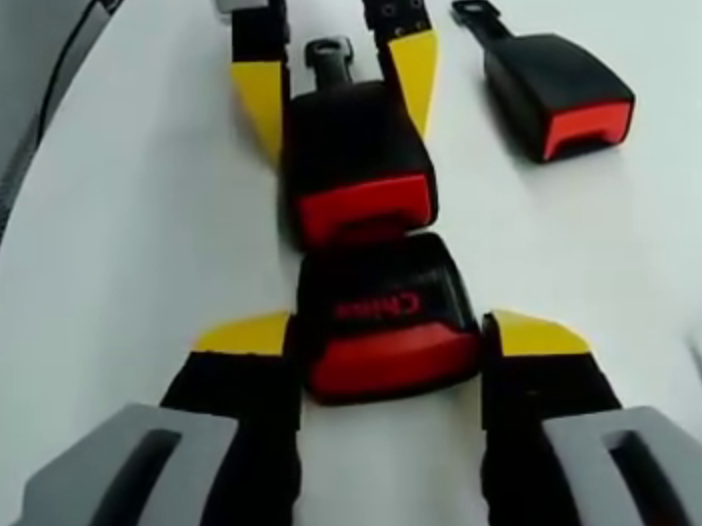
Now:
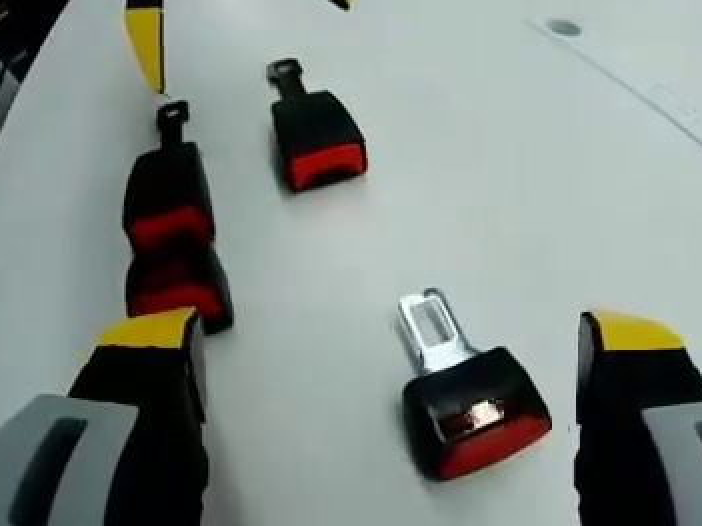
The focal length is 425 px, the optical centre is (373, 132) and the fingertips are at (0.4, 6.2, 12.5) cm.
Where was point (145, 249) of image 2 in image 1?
[332, 228]
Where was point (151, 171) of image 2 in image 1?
[321, 121]
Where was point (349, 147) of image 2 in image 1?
[616, 106]
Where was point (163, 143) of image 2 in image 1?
[318, 85]
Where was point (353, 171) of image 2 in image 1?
[607, 139]
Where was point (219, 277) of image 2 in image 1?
[455, 272]
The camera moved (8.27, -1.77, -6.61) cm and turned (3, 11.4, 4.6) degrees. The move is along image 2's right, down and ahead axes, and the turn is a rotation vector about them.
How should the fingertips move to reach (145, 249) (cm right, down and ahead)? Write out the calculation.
In image 1: (332, 228)
Lens distortion: too large to triangulate
Depth ~ 19.1 cm
Right of the camera ~ -11.8 cm
Down from the camera ~ 6.1 cm
From the fingertips = (right, down, depth) - fingertips = (-11.8, 6.1, 19.1) - (0.4, 6.2, 12.5) = (-12.2, -0.1, 6.6) cm
Between the fingers? no
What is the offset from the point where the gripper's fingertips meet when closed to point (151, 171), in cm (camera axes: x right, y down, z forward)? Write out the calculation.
In image 1: (321, 121)
Lens distortion: too large to triangulate
Depth ~ 22.5 cm
Right of the camera ~ -13.1 cm
Down from the camera ~ 2.3 cm
From the fingertips = (right, down, depth) - fingertips = (-13.1, 2.3, 22.5) - (0.4, 6.2, 12.5) = (-13.5, -3.9, 10.0) cm
Between the fingers? no
